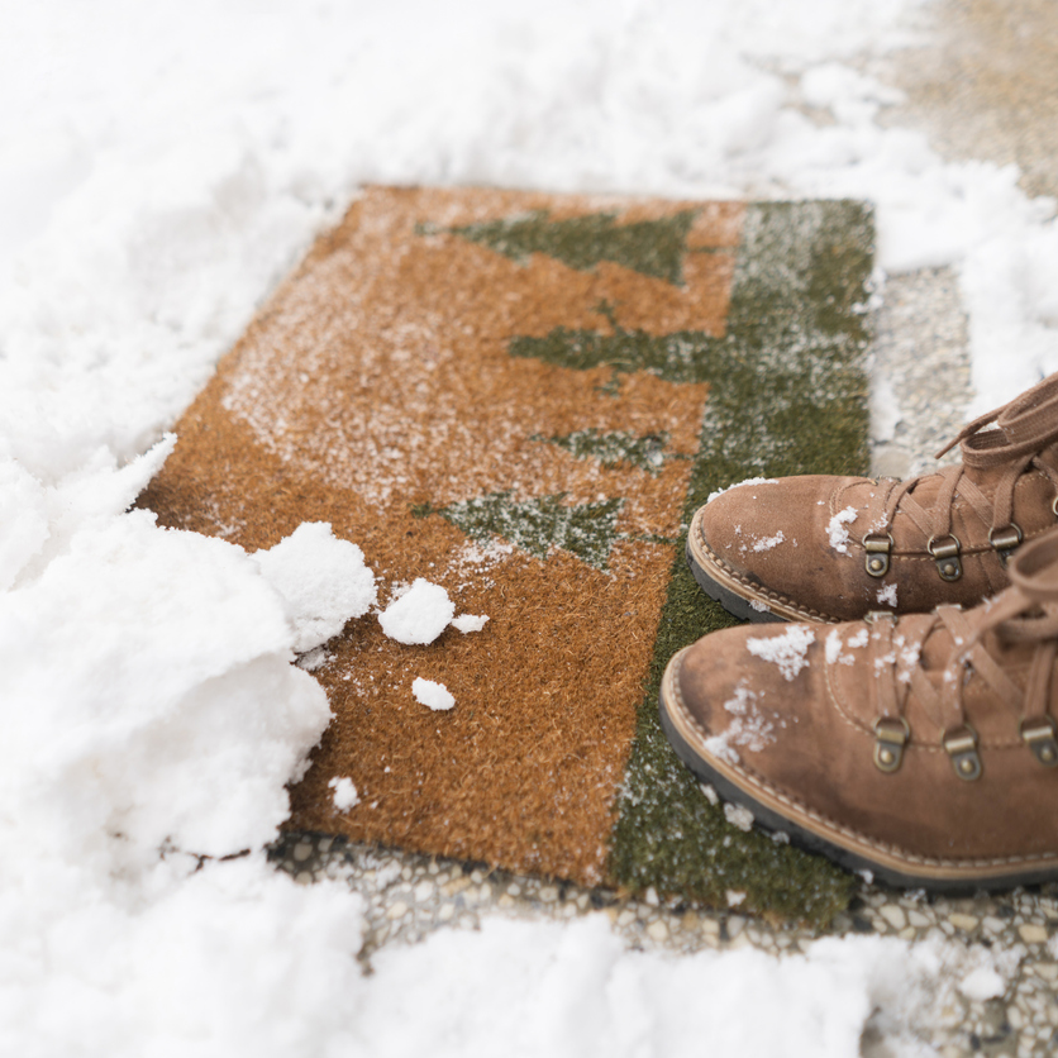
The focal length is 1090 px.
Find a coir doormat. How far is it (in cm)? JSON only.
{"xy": [534, 505], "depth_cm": 65.8}
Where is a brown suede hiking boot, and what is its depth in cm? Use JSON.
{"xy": [942, 511], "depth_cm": 53.8}
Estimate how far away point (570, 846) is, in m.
0.50
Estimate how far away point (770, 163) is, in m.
0.98
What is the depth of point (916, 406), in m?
0.71
